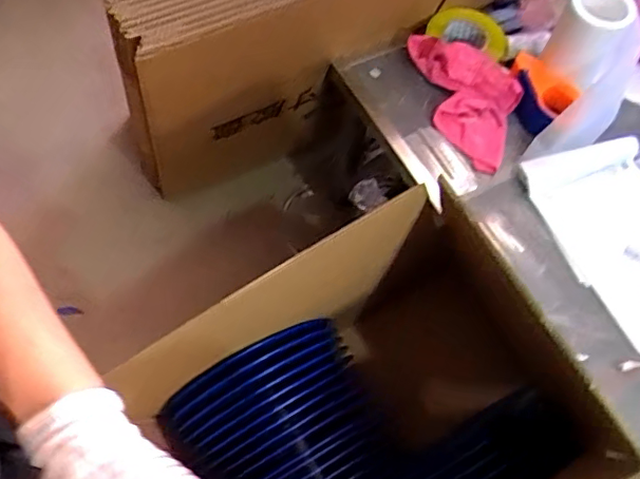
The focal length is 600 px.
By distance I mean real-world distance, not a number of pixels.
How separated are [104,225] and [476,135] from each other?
97.1 centimetres

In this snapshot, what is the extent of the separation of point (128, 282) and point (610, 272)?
3.668ft

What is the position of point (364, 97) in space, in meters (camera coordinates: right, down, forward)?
(0.079, -0.251, 1.055)

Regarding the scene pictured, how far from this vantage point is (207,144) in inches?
44.86

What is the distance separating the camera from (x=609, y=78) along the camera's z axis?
933mm

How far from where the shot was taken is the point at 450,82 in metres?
1.003

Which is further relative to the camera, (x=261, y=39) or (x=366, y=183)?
(x=366, y=183)

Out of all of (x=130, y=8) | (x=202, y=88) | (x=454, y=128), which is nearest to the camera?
(x=130, y=8)

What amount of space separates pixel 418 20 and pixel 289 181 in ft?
1.624

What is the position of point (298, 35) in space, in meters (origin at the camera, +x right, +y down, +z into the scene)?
(-0.033, -0.316, 0.921)

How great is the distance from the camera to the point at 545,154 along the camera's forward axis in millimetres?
953

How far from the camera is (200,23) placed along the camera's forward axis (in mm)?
793

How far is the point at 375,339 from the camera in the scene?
1.074 metres

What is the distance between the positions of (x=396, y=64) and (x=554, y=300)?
47.8 centimetres

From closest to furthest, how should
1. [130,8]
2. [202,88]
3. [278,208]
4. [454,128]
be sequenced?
[130,8]
[202,88]
[454,128]
[278,208]

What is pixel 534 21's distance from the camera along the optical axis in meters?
1.049

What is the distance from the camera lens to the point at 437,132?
1013mm

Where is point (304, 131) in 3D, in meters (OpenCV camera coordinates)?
(-0.032, -0.229, 1.262)

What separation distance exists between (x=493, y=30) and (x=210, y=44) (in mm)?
508

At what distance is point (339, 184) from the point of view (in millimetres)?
1317

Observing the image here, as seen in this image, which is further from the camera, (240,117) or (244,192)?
(244,192)

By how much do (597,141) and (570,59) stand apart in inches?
5.44

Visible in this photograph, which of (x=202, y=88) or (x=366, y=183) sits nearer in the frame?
(x=202, y=88)
